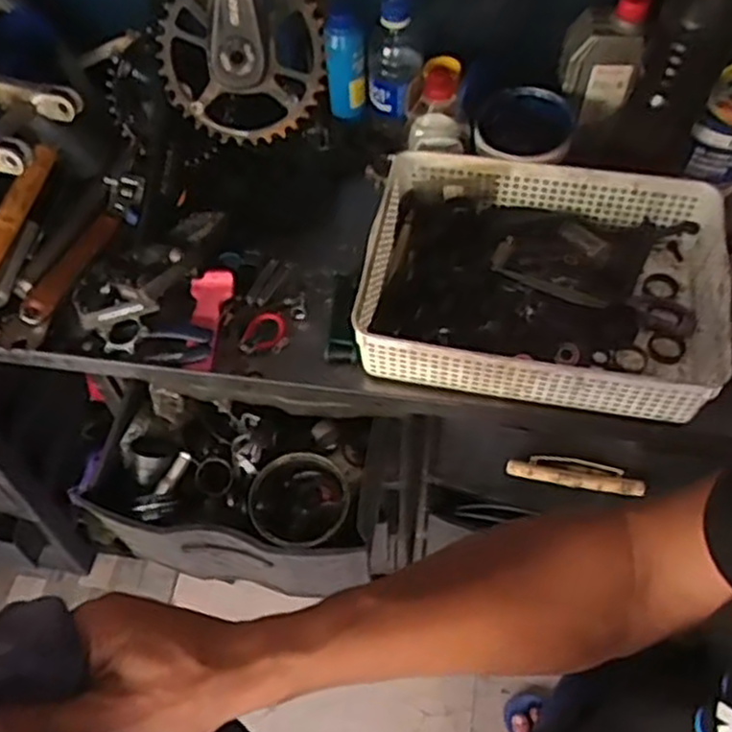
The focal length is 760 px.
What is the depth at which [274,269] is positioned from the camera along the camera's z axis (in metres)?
0.821

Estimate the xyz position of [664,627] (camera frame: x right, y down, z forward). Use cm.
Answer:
(16.5, 14.5, 42.5)

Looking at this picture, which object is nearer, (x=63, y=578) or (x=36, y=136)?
(x=36, y=136)

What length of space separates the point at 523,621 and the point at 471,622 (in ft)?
0.093

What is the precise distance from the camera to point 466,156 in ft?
2.623

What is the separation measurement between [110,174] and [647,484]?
0.684 m

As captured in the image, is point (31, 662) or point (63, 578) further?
point (63, 578)

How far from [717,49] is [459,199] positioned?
0.903ft

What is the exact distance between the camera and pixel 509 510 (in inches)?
35.06

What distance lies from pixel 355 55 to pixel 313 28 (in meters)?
0.278

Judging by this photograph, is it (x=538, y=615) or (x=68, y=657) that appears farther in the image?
(x=538, y=615)

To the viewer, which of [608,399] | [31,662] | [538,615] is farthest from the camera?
[608,399]

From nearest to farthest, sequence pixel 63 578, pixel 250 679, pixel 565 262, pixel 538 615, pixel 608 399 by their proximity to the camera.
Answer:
1. pixel 250 679
2. pixel 538 615
3. pixel 608 399
4. pixel 565 262
5. pixel 63 578

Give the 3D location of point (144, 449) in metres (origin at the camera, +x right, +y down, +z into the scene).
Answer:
(-0.235, 0.088, 0.796)

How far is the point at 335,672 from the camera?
1.258ft

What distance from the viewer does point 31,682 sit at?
1.068ft

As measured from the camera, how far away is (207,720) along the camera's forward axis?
35.7 cm

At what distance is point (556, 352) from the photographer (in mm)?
746

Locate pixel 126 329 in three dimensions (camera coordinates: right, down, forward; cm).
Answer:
(-24.7, -3.7, 77.4)

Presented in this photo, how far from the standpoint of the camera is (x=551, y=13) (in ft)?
2.689

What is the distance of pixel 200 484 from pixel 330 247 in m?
0.299

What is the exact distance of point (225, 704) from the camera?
1.180 feet

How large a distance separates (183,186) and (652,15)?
0.502m
